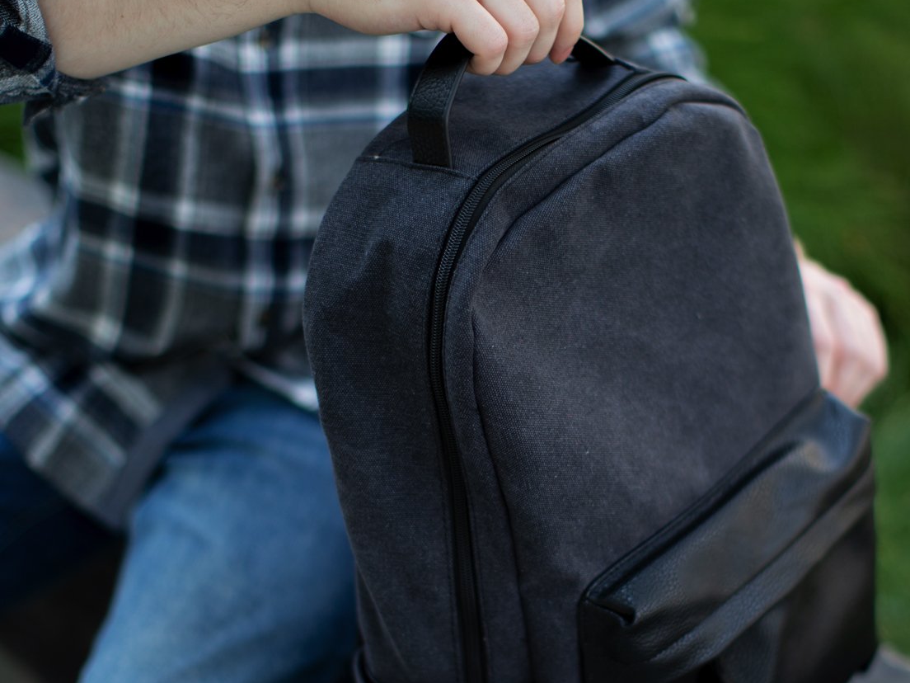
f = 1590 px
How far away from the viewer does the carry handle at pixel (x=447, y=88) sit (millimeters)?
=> ~704 mm
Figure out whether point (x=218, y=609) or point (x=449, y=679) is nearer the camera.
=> point (x=449, y=679)
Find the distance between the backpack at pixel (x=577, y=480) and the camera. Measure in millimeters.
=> ~745 mm
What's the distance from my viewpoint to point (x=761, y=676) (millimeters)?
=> ~823 mm
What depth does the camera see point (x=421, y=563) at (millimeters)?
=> ~752 mm
